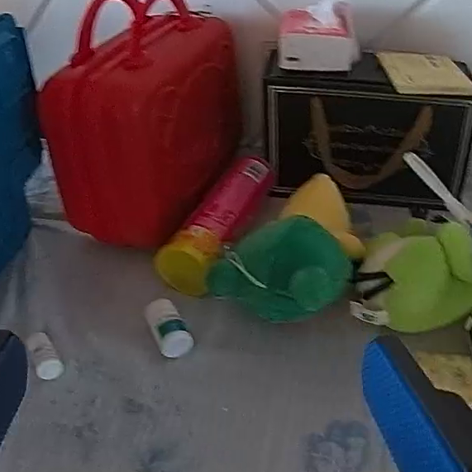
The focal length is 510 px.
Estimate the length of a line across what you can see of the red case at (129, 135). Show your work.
Actual size ≈ 31.2 cm
Edge pixels: (78, 229), (198, 14)
Size in the image = sqrt((198 - 78)^2 + (229 - 14)^2) = 246 px
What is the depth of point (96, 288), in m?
0.585
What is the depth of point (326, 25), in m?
0.572
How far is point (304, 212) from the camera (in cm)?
53.2
